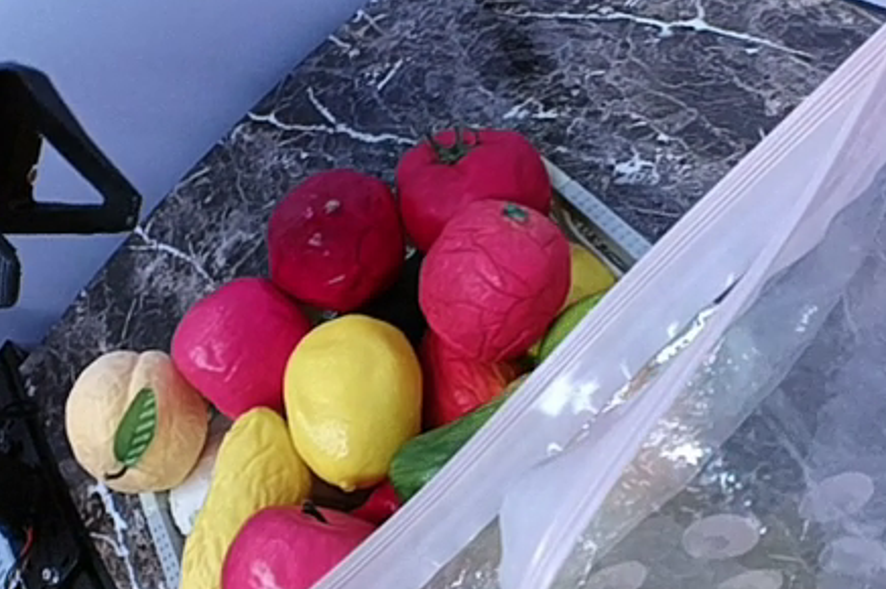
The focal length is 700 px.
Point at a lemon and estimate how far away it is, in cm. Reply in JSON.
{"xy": [354, 368], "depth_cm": 29.3}
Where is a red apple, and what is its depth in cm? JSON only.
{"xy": [283, 551], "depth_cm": 23.0}
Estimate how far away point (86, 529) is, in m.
0.45
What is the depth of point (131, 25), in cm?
55.6
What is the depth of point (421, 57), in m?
0.60
